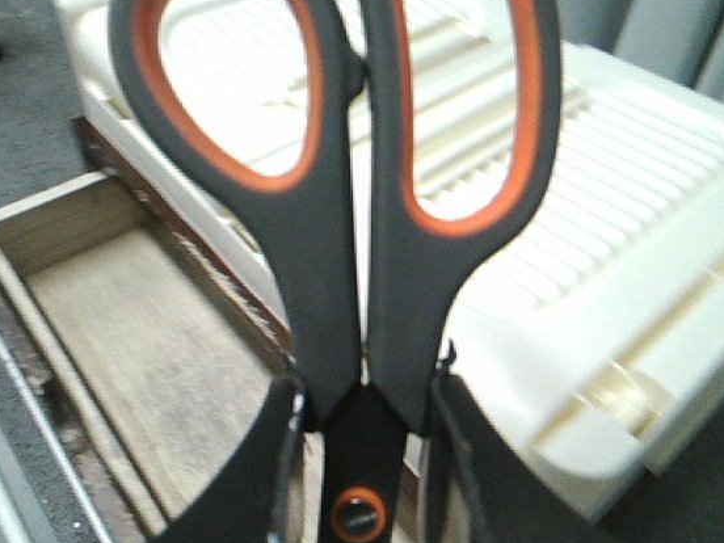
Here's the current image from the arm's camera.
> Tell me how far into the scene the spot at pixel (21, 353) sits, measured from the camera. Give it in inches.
Approx. 11.6in
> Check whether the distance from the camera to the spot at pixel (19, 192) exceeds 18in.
Yes
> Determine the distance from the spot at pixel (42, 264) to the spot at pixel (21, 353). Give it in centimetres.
Approx. 12.1cm
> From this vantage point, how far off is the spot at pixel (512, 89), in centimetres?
Approx. 31.9cm
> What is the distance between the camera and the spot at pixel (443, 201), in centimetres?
Approx. 26.6cm
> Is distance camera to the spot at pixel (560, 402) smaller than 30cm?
Yes
